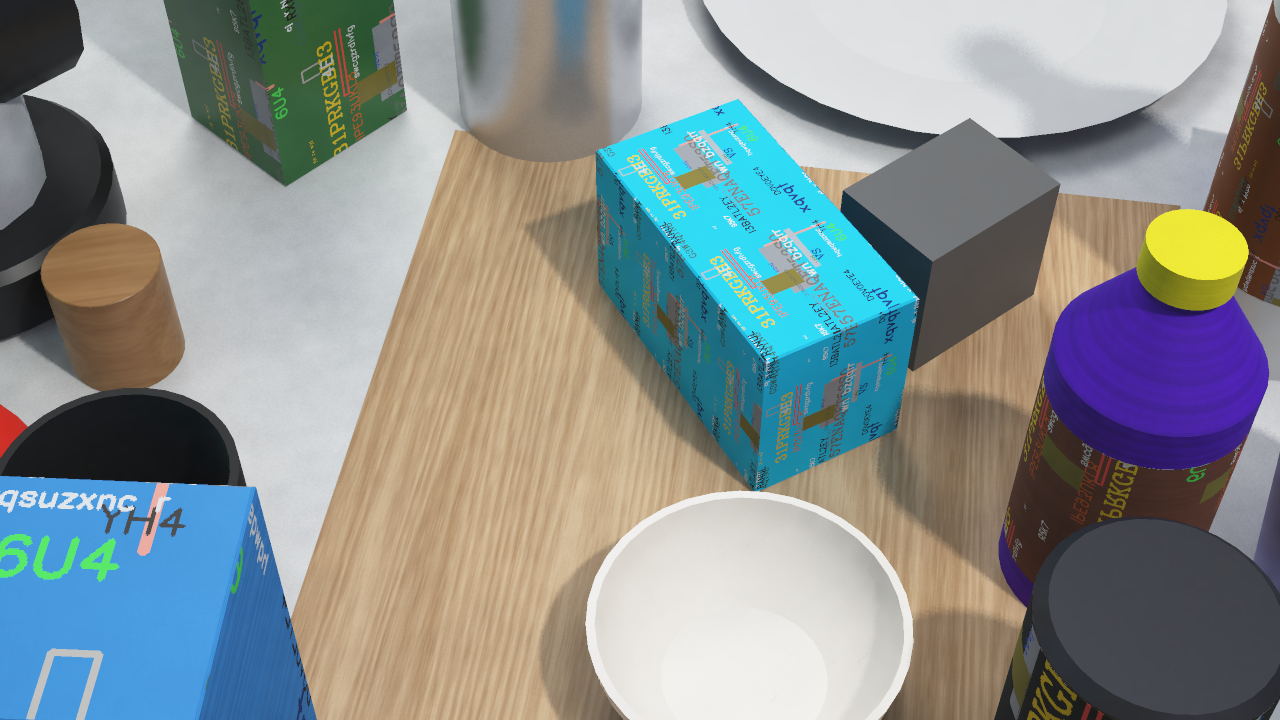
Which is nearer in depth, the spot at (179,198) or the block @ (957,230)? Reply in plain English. The block @ (957,230), it seems.
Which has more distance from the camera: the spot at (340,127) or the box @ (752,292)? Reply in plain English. the spot at (340,127)
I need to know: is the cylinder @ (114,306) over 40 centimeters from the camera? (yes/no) yes
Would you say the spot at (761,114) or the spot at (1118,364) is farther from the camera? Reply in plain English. the spot at (761,114)
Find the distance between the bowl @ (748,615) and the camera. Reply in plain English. Approximately 62.7 centimeters.
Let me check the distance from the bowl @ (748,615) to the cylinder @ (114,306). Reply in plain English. My estimate is 26.3 centimeters.
